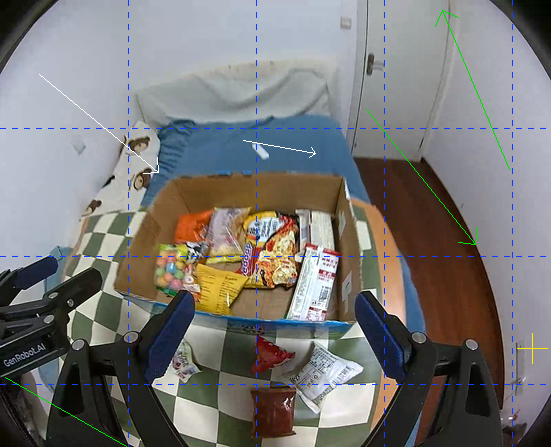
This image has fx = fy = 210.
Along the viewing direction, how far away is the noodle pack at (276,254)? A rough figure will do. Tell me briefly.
About 33 centimeters.

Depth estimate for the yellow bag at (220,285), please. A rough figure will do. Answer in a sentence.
The depth is 30 centimeters.

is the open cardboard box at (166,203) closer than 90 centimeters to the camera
Yes

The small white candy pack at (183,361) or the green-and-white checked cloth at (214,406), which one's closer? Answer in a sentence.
The nearer one is the green-and-white checked cloth.

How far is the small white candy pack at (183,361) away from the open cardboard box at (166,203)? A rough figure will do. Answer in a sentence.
I get 29 centimeters.

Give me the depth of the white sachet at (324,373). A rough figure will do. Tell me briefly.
Close to 25 centimeters.

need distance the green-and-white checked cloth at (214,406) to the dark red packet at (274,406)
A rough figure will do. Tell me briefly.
roughly 10 centimeters

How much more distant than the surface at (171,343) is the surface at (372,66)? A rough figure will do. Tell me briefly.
Roughly 99 centimeters farther from the camera.

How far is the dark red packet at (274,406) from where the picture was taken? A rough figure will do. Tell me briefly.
Maybe 22 centimeters.

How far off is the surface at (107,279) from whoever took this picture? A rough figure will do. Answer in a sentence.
I'd say 36 centimeters.

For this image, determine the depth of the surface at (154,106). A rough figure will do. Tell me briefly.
Somewhere near 125 centimeters.

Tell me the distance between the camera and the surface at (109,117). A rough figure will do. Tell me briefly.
Approximately 94 centimeters.

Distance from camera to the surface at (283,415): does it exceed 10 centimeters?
Yes

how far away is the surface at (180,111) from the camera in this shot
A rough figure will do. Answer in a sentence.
The depth is 131 centimeters.

